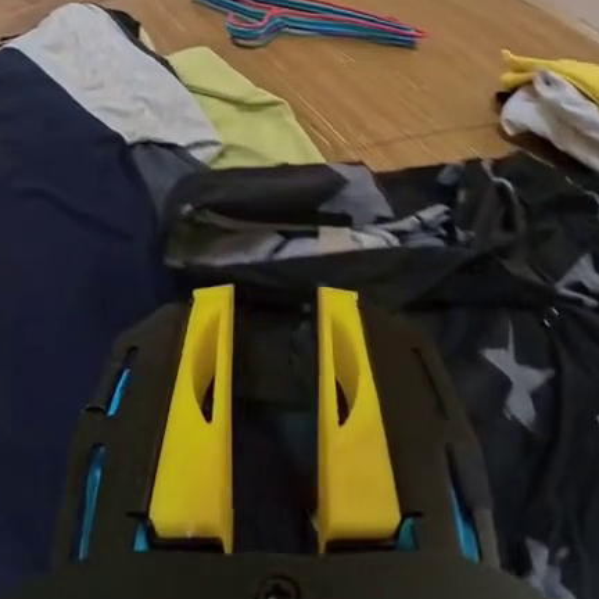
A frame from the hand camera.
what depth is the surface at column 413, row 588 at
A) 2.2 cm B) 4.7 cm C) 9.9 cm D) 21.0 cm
B
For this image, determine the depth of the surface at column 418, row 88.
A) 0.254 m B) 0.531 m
B
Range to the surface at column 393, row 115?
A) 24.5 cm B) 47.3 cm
B
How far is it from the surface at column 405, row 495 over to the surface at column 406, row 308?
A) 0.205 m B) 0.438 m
A
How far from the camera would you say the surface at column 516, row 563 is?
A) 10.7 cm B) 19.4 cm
B
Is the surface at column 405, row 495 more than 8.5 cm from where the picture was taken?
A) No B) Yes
A
